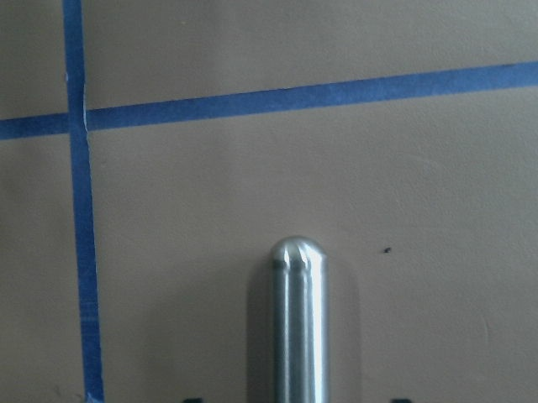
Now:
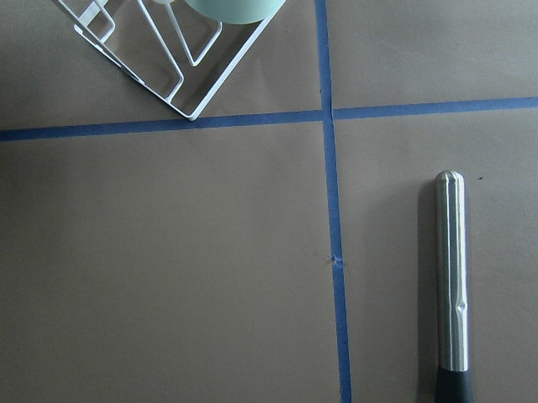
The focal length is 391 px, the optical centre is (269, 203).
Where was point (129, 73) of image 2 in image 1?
out of view
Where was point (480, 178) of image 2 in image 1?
[386, 250]
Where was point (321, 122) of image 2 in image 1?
[67, 137]
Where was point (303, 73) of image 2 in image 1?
[37, 45]
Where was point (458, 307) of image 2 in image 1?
out of view
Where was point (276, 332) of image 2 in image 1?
out of view
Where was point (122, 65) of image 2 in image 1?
out of view
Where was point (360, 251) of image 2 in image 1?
[135, 391]
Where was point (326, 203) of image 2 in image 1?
[75, 293]
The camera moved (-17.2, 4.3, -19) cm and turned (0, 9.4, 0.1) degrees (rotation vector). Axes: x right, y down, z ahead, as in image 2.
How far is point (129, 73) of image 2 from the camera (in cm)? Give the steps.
In image 1: out of view, so can't triangulate
Depth by eye ≈ 35.1 cm
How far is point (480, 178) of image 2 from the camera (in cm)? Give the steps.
In image 1: (386, 250)
Lens distortion: small
Without the rotation = (386, 250) rotated by (0, -9.4, -0.1) degrees = (319, 248)
Shift in x = 319 − 480 = -161 px
Pixels from centre = 319 − 269 = 50 px
Depth = (focal length × move right − pixels from centre × move ahead) / shift = (391 × (-17.2) − 50 × (-19)) / (-161) = (-6725.2 − (-950)) / (-161) = -5775.2 / (-161) = 35.9 cm
